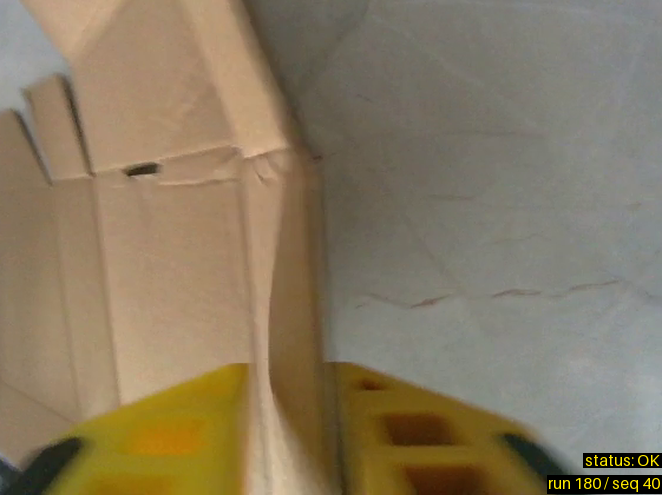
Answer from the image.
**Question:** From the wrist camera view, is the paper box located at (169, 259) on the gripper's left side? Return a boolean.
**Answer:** true

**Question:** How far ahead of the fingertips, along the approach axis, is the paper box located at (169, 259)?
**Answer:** 9.0 centimeters

